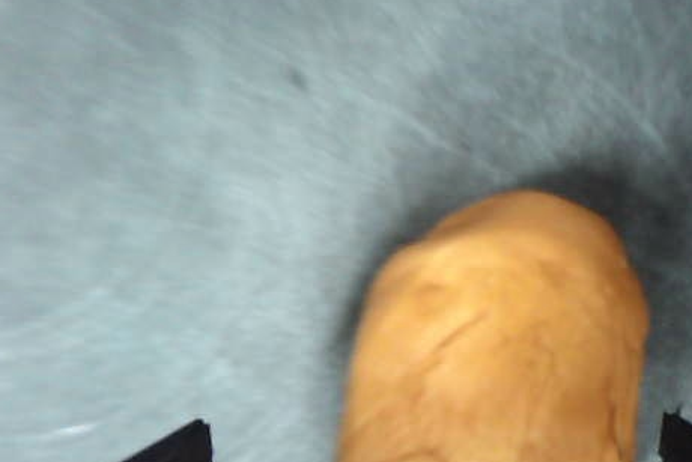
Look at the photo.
The in-plane displacement between the gripper axis and the potato at (489, 423) amounts to 0.007 meters right and 0.015 meters up.
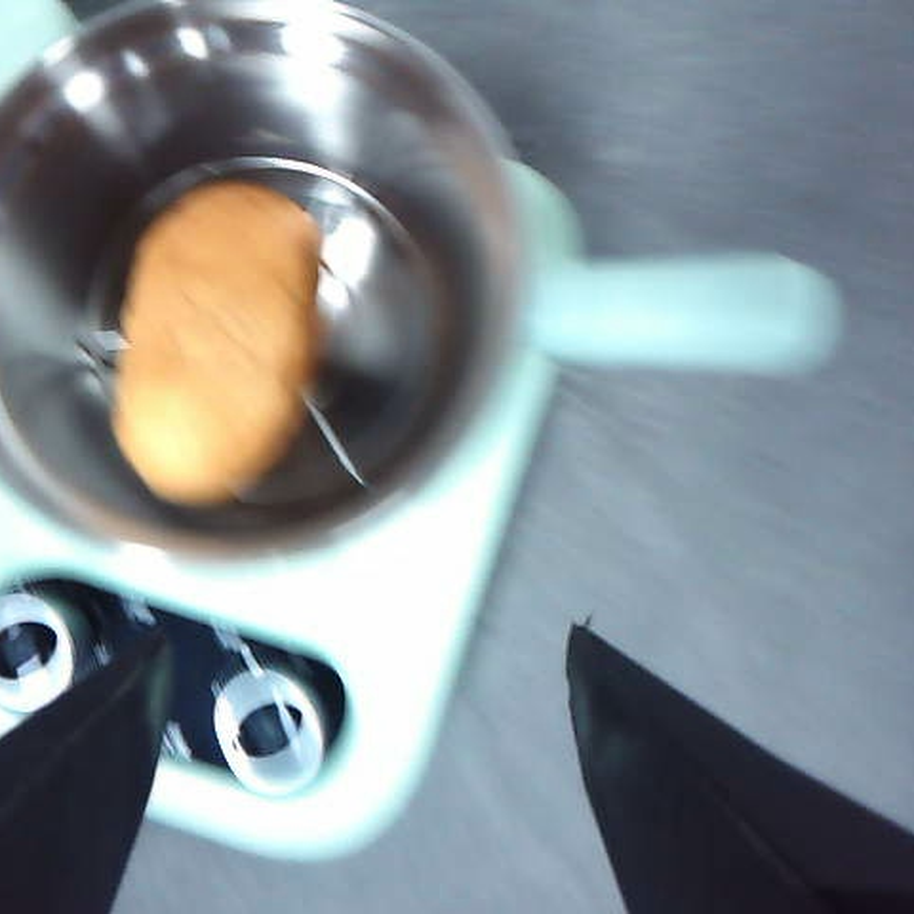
The in-plane displacement between the gripper axis and the steel pot at (6, 246) amounts to 0.093 meters left and 0.042 meters up.
